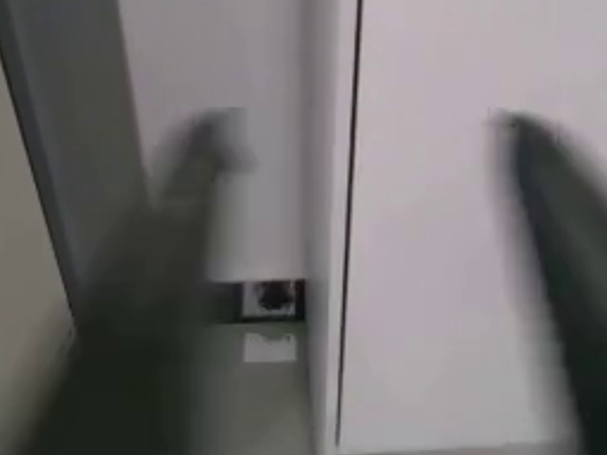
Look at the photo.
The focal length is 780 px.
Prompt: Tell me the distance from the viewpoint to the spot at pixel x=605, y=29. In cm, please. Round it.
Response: roughly 49 cm

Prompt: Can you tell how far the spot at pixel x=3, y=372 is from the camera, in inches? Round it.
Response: roughly 26 in

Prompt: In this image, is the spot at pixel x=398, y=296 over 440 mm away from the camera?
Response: yes

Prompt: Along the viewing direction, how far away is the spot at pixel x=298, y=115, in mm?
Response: roughly 862 mm

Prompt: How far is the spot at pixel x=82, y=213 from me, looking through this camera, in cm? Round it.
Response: roughly 62 cm

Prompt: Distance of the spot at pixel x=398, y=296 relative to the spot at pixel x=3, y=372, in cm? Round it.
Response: roughly 34 cm

